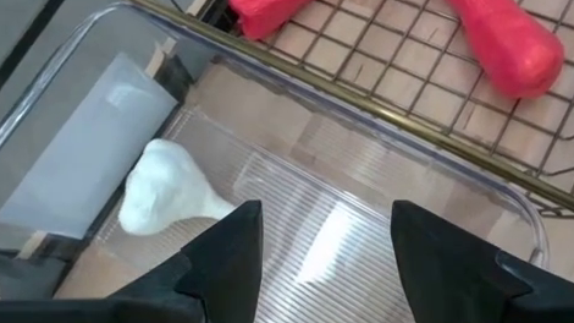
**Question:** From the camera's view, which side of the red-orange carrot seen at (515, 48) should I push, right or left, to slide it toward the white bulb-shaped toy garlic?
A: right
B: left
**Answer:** A

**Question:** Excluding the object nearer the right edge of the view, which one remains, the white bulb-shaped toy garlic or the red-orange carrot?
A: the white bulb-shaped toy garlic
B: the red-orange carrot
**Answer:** A

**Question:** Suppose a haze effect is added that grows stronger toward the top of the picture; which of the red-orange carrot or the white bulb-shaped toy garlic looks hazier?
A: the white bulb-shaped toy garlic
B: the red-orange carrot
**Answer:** B

